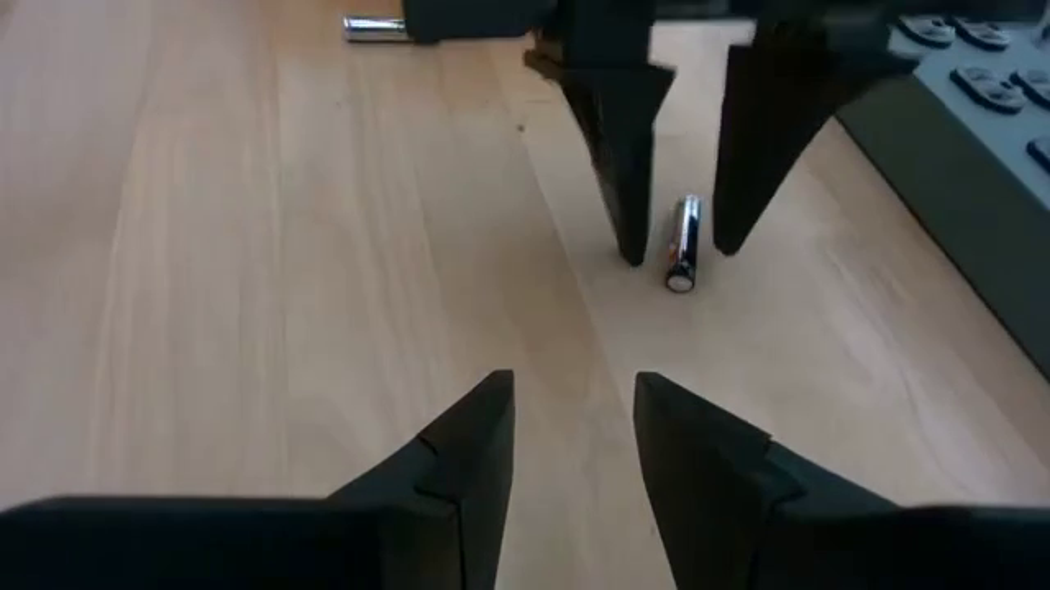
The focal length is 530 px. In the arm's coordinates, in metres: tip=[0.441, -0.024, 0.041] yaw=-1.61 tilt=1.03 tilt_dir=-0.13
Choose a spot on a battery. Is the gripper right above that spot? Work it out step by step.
Battery: at (686, 212)
Spot straight below the gripper: (542, 467)
Gap right in the picture ~ 0.057 m
Gap up in the picture ~ 0.099 m
Picture right, in the arm's axes = (cos(yaw), sin(yaw)) = (cos(-1.61), sin(-1.61)) = (-0.039, -0.999)
Picture up, in the arm's axes = (-sin(yaw), cos(yaw)) = (0.999, -0.039)
Move = gap right * picture right + gap up * picture up = 0.057 * (-0.039, -0.999) + 0.099 * (0.999, -0.039) = (0.097, -0.061) m
New position = tip + move = (0.441, -0.024) + (0.097, -0.061) = (0.538, -0.085) m
Distance to move = sqrt(0.097**2 + (-0.061)**2) = 0.115 m
Lined up (within 0.02 m)? 0.115 >= 0.02, so no
